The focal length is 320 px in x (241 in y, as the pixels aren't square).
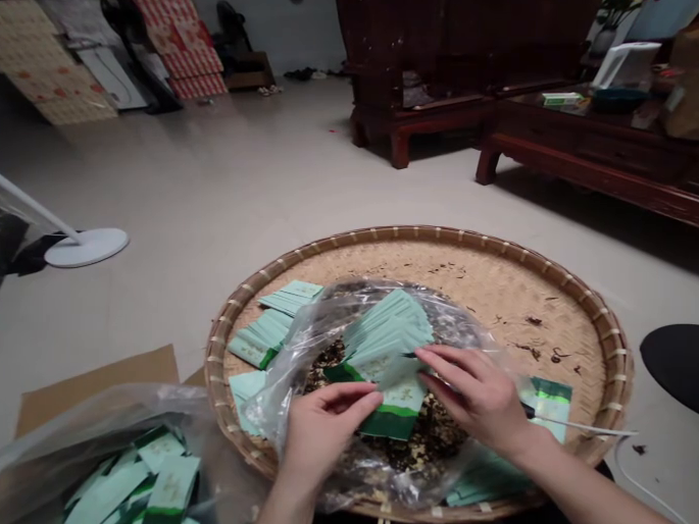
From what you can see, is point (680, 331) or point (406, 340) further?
point (680, 331)

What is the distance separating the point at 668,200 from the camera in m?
1.09

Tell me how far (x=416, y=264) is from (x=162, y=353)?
634 millimetres

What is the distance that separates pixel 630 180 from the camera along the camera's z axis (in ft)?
3.67

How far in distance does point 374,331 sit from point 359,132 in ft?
7.61

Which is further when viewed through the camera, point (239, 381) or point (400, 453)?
point (239, 381)

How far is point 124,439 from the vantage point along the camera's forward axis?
72.3cm

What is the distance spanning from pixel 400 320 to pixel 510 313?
282mm

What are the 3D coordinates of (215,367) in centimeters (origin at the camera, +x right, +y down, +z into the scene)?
(-21.5, 23.0, 52.8)

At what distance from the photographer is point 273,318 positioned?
62.6cm

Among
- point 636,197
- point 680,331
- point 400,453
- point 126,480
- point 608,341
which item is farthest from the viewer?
point 636,197

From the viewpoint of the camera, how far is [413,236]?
2.525ft

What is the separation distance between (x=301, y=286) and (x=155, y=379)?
1.266 ft

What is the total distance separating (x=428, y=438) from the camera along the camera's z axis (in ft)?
1.21

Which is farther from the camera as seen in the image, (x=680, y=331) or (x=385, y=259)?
(x=680, y=331)

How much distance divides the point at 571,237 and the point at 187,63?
4958 mm

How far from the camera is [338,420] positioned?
0.940ft

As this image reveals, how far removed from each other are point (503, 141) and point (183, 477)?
73.60 inches

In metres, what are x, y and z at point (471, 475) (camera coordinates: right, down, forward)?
(0.139, 0.322, 0.337)

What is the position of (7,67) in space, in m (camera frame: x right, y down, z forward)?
(-2.999, -2.272, 3.173)

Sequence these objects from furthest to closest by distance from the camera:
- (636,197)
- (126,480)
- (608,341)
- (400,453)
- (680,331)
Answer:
(636,197) → (680,331) → (126,480) → (608,341) → (400,453)

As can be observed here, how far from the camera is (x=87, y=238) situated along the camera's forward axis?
1651mm

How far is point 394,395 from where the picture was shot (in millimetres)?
317
